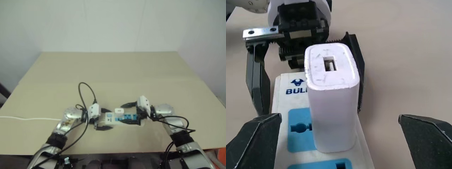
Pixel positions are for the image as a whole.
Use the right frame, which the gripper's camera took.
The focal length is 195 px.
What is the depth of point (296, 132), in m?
0.12
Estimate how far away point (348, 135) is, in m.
0.10
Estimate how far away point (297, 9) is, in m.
0.18
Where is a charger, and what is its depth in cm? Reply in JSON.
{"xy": [331, 98], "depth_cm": 9.0}
